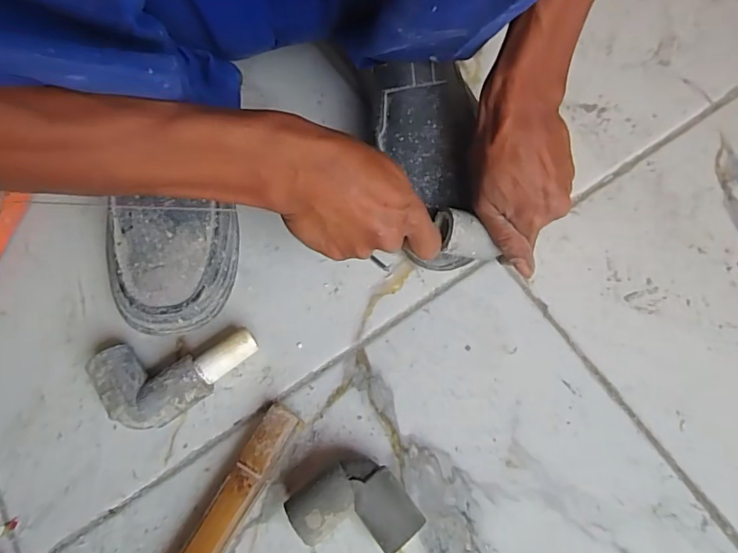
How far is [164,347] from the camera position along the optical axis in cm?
38.7

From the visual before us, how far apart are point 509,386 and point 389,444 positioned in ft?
0.321

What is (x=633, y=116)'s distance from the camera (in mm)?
436

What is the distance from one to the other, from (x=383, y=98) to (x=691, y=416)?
32.2 cm

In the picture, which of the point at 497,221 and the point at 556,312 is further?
the point at 556,312

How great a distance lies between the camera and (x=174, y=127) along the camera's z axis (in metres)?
0.248

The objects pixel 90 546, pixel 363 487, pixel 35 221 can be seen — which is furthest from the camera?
pixel 35 221

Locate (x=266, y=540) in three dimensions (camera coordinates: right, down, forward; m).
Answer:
(-0.068, 0.177, 0.336)

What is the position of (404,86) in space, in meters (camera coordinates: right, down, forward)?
(0.027, -0.142, 0.362)

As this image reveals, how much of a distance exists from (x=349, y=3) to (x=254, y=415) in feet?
0.970

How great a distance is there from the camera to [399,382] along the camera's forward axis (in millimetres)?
368

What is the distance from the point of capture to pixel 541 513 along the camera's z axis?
33.1 cm

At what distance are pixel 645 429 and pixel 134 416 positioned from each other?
356 millimetres

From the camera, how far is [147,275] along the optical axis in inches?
14.14

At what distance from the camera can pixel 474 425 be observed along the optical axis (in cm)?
35.3

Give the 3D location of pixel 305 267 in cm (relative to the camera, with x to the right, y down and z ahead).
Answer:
(-5.2, -0.8, 40.5)

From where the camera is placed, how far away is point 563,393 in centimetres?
35.8

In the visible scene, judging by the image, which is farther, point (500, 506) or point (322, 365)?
point (322, 365)

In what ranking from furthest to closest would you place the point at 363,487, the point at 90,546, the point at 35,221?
the point at 35,221, the point at 90,546, the point at 363,487

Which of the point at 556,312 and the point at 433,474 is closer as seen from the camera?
the point at 433,474

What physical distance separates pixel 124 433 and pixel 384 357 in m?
0.198

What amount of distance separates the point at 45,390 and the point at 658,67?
1.962ft

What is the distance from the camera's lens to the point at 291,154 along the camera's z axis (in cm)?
27.3
